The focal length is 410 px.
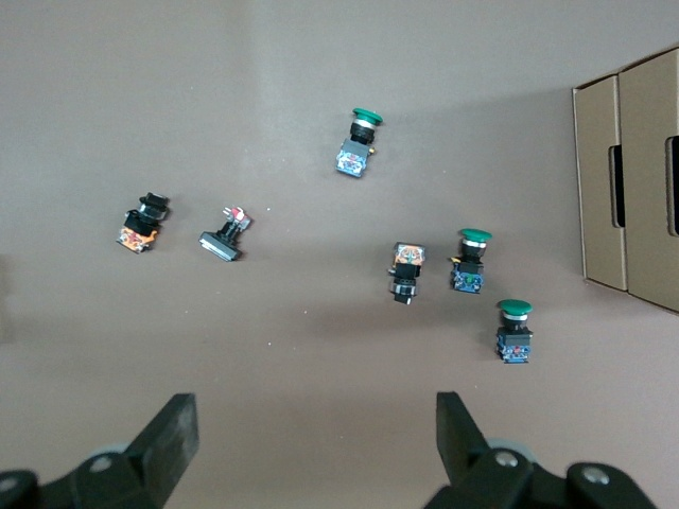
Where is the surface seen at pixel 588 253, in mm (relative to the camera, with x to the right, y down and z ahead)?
(312, -3, 517)

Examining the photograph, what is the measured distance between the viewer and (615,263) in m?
0.462

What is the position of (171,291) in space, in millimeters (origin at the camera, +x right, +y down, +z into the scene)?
(-232, 47, 556)

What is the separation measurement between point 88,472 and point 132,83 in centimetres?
53.4

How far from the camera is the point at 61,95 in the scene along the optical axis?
519 millimetres

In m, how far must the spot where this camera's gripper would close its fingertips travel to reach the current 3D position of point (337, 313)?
0.390

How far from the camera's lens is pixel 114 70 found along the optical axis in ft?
1.681

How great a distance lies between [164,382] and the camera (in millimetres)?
579

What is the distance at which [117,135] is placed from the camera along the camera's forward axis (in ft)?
1.722

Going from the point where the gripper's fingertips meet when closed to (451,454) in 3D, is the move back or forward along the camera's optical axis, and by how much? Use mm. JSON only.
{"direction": "back", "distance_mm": 36}

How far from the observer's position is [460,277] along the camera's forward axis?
51.4cm

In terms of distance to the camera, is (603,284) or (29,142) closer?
(603,284)

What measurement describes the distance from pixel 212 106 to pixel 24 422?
53.4 centimetres

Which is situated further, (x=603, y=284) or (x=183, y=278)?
(x=183, y=278)

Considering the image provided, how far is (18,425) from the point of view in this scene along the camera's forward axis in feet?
1.959

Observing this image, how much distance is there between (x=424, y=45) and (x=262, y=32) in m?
0.199

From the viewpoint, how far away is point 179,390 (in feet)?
1.902

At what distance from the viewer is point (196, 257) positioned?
0.547 metres

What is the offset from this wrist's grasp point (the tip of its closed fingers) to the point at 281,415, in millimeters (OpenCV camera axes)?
(-75, 166, 417)

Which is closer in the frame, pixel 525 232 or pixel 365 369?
pixel 525 232

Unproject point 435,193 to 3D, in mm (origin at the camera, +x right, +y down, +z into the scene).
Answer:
(119, -80, 524)

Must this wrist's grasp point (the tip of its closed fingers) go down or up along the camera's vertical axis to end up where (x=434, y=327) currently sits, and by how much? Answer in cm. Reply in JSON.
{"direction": "down", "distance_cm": 3.6}

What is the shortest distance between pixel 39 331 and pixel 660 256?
0.762 metres

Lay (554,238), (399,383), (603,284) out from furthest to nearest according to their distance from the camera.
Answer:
1. (399,383)
2. (554,238)
3. (603,284)

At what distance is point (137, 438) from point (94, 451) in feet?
2.023

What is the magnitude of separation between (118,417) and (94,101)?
438mm

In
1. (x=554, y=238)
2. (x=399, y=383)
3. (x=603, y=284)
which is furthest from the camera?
(x=399, y=383)
